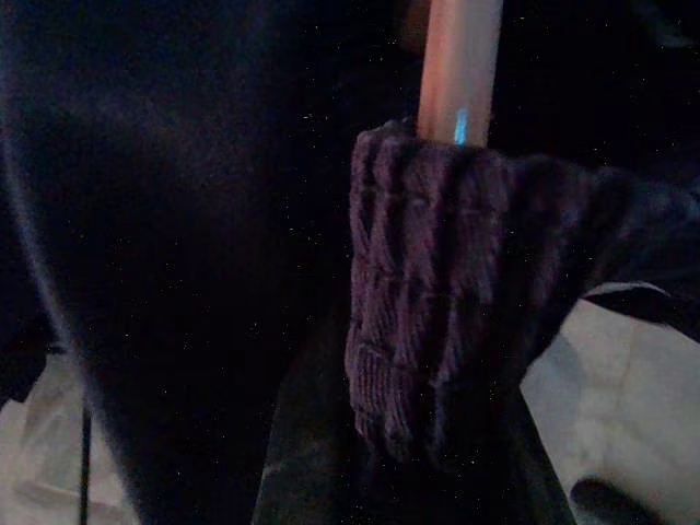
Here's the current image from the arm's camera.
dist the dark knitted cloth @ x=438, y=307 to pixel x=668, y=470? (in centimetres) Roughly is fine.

Close to 69 cm.

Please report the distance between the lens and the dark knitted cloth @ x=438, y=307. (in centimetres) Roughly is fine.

Depth: 6 cm.

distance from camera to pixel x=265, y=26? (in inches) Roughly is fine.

I'd say 3 in.

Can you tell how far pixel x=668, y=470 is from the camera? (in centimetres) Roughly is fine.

Close to 56 cm.

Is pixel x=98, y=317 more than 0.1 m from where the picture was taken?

No

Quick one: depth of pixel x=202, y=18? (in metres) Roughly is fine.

Looks like 0.07 m.

